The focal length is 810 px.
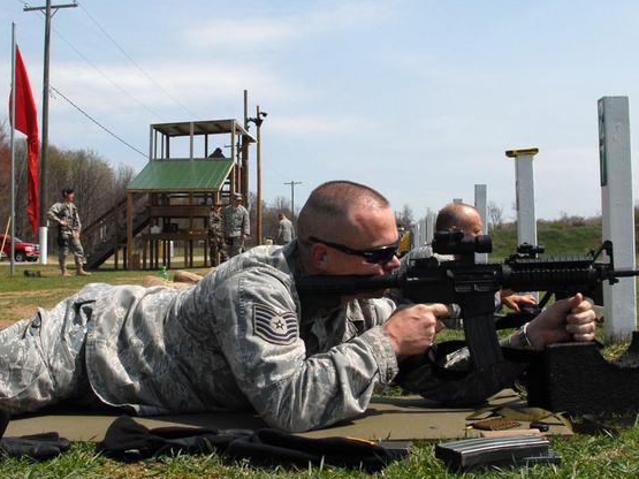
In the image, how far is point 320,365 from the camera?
11.5 feet

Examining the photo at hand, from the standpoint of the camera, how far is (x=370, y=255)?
3.64 m

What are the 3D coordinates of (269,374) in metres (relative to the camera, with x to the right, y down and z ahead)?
(-0.21, 0.56, 3.39)

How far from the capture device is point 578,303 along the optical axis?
4.06 meters

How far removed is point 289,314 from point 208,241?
2565 cm

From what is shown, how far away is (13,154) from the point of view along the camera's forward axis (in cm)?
2050

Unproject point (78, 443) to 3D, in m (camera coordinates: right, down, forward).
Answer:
(-1.03, 0.87, 3.40)

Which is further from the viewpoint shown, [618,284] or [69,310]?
[618,284]

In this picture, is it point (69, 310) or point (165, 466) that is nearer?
point (165, 466)

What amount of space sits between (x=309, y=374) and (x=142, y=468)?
79 centimetres

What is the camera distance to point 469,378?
4.38 m

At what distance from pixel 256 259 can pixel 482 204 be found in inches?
400

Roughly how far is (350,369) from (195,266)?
102 feet

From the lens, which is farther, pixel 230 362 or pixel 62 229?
pixel 62 229

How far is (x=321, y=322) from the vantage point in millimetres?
4004

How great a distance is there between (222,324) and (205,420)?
2.10 feet

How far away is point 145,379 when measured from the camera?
3851 millimetres

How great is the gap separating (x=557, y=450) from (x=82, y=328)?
217cm

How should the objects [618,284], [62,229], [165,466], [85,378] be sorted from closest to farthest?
[165,466] < [85,378] < [618,284] < [62,229]

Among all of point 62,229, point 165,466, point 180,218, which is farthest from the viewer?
point 180,218

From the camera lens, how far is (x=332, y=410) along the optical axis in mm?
3546

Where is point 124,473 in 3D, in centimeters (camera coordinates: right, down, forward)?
(-74, 90, 306)

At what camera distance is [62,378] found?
151 inches
